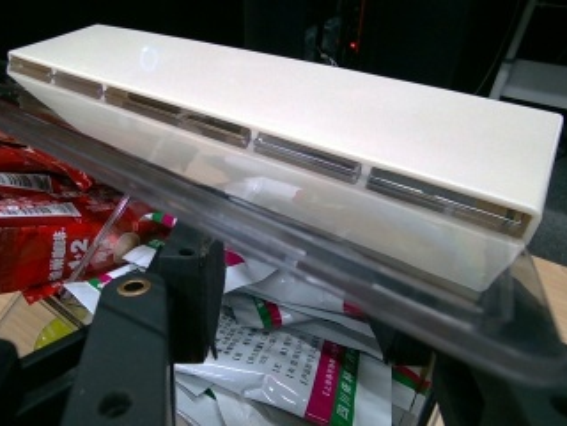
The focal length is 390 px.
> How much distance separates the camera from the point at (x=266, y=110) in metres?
It's about 0.148 m away.
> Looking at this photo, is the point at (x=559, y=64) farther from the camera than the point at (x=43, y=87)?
yep
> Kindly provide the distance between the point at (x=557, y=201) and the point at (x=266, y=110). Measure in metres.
Looks like 1.677 m.
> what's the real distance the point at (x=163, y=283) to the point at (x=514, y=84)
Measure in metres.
Approximately 1.793 m.
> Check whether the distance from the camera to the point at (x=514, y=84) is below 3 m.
yep
